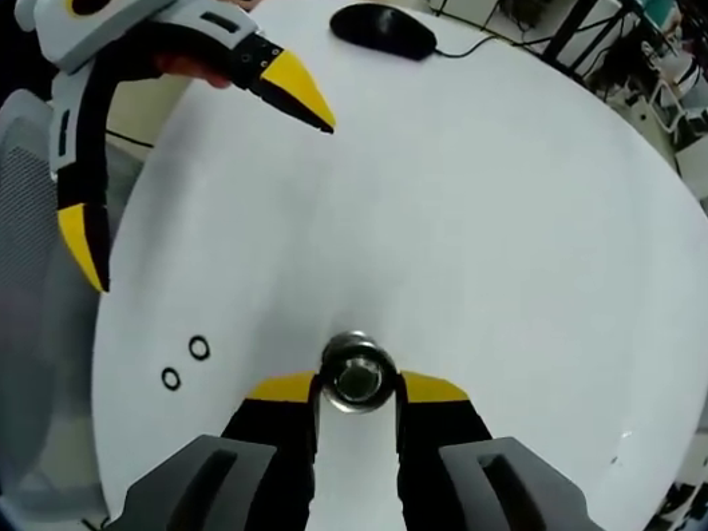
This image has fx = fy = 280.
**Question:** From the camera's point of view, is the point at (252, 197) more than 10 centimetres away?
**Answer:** Yes

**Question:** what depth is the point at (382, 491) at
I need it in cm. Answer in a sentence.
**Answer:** Seen from the camera, the point at (382, 491) lies at a depth of 16.6 centimetres.

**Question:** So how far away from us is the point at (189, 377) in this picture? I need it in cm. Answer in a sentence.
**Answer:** The estimated depth of the point at (189, 377) from the camera is 17.2 centimetres.

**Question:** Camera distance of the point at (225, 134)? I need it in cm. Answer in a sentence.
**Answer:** Measured from the camera, the point at (225, 134) is 20.1 centimetres away.

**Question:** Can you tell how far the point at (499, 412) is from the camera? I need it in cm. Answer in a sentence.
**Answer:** In camera coordinates, the point at (499, 412) has a depth of 17.9 centimetres.

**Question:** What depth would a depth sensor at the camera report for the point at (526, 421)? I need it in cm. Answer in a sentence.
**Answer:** From the look of it, the point at (526, 421) is 17.8 centimetres from the camera.

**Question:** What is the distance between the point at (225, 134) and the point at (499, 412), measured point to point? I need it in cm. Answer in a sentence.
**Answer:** Going straight from the point at (225, 134) to the point at (499, 412) covers 31.5 centimetres.

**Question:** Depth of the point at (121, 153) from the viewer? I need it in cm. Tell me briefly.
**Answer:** The point at (121, 153) sits 17.2 centimetres from the camera.

